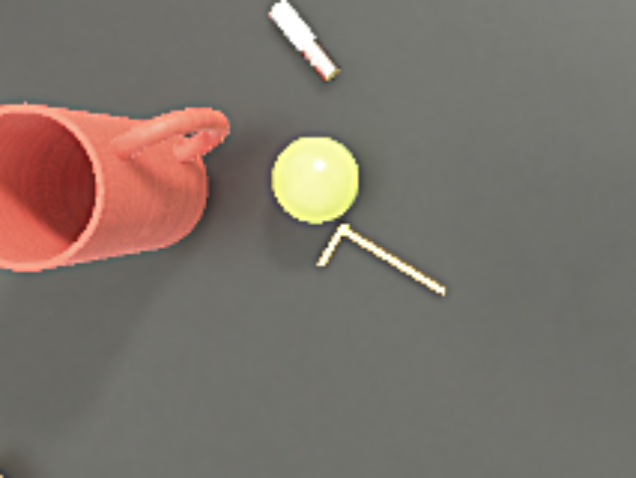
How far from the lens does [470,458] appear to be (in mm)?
432

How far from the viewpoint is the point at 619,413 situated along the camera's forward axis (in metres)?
0.411

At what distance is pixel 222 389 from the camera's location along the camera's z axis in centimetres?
46.5

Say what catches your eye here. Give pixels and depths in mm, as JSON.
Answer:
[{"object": "ball", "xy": [315, 180], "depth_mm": 401}, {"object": "hex key", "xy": [380, 252], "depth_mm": 432}, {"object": "mug", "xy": [49, 183], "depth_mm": 440}, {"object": "battery", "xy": [306, 43], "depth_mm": 429}]

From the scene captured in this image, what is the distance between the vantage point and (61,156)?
0.443 meters

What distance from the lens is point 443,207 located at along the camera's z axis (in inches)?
16.81
